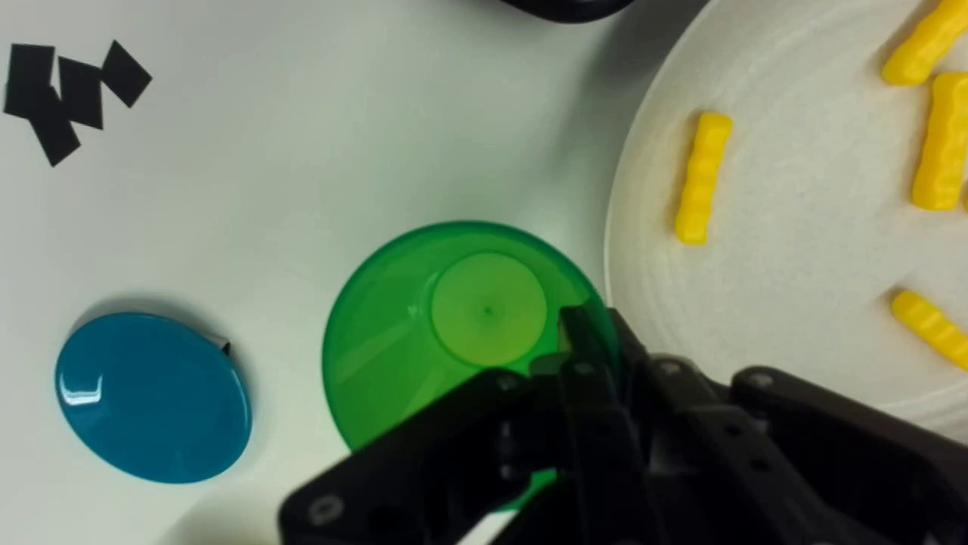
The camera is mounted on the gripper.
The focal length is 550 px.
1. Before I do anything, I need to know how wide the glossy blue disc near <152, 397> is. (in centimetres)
The glossy blue disc near <152, 397>: about 9.9 cm.
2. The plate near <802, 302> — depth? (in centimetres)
The plate near <802, 302> sits about 25.2 cm away.
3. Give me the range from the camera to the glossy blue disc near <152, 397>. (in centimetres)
About 27.8 cm from the camera.
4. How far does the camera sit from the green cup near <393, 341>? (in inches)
That's 7.4 in.
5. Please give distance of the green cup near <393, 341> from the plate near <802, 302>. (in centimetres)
I'd say 18.7 cm.
